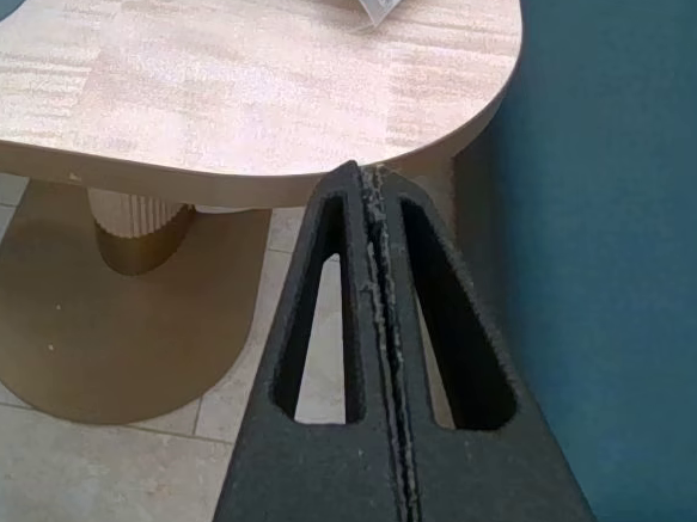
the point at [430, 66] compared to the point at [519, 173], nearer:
The point at [430, 66]
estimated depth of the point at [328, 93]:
34.1 centimetres
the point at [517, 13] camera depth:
40.4 centimetres
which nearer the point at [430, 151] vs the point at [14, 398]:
The point at [430, 151]
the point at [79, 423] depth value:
96.2 centimetres
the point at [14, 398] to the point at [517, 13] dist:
82.3 centimetres
